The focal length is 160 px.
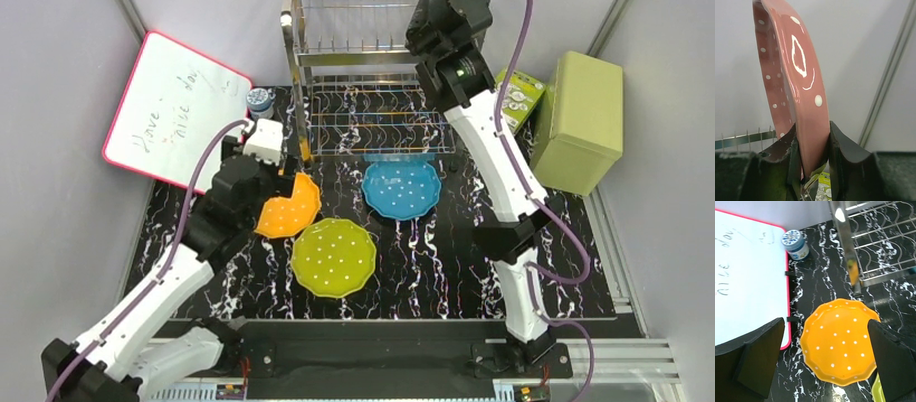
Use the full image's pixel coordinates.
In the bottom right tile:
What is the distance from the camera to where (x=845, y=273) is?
459mm

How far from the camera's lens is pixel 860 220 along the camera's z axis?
0.523 meters

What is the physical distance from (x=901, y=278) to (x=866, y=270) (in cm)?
9.4

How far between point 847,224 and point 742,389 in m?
0.264

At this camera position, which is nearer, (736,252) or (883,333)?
(883,333)

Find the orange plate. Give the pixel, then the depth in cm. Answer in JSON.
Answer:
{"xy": [840, 343], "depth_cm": 37.4}

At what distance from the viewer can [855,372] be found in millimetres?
338

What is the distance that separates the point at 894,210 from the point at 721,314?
0.570 m

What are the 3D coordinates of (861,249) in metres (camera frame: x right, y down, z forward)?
(0.136, -0.153, 0.475)

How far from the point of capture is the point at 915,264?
1.322 feet

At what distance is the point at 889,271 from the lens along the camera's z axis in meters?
0.420

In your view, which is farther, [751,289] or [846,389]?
[751,289]

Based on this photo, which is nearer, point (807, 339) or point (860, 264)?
point (807, 339)

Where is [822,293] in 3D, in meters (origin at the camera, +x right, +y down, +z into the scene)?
(0.020, -0.024, 0.456)

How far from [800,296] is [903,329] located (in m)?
0.282

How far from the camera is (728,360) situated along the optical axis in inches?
2.73

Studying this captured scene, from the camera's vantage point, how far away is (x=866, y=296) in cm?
41.1

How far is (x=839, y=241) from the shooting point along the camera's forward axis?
1.684 feet
